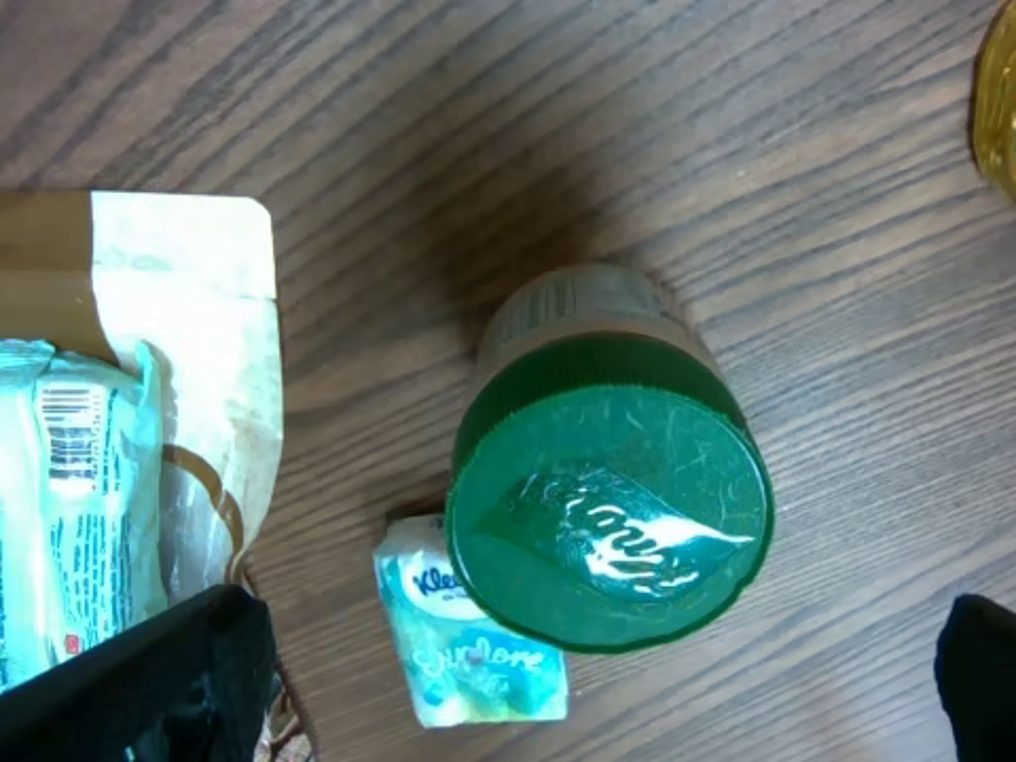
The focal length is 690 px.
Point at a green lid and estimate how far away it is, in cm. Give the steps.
Location: (608, 504)
Edge pixels: (451, 492), (769, 492)
Apparent span = 769 - 451 = 318 px
Actual span: about 6.0 cm
Depth = focal length * actual span / apparent span = 690 * 6.0 / 318 = 13.0 cm
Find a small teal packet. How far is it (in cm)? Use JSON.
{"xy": [487, 676], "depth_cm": 22.7}
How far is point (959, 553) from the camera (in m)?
0.252
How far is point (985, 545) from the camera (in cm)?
25.1
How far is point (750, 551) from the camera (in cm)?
13.6
